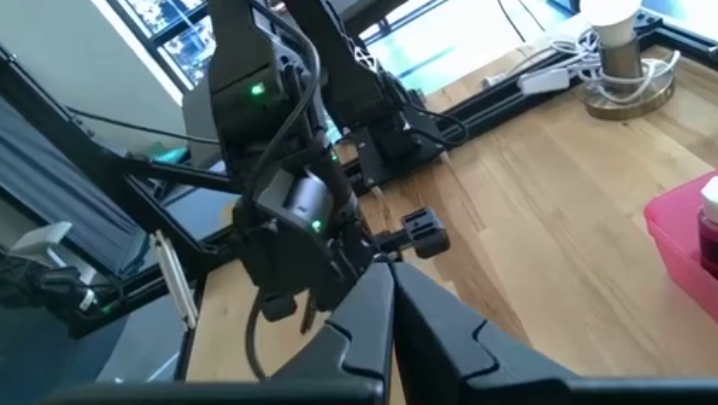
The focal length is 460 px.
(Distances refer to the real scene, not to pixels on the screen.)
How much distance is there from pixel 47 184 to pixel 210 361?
2490 mm

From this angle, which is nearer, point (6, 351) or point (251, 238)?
point (251, 238)

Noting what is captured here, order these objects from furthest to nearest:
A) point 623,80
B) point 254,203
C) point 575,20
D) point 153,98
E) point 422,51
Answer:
point 153,98 → point 422,51 → point 575,20 → point 623,80 → point 254,203

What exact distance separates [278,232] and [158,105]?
3529mm

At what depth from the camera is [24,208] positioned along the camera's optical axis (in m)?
2.337

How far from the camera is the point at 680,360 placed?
1.088ft

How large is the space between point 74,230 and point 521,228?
2.710m

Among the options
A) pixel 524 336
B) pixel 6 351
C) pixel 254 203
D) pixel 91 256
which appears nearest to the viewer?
pixel 254 203

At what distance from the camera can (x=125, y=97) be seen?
333.6 cm

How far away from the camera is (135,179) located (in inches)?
24.79

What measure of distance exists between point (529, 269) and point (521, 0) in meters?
2.874

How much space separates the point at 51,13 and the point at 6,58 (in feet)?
10.235

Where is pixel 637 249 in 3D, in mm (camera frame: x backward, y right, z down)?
(-409, 248, 42)

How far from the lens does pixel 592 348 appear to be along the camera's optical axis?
368mm

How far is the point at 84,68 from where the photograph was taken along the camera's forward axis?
10.394 feet

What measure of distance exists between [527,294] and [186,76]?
355.4cm

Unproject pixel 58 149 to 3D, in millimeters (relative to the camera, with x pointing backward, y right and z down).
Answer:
(-578, -384, -67)

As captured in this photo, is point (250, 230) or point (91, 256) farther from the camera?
point (91, 256)

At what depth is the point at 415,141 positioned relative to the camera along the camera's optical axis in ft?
2.112

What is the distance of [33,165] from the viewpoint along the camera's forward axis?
247.0 cm

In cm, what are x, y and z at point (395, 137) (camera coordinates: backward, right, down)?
(-64.1, 5.0, -9.1)

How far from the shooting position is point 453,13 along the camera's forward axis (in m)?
3.315
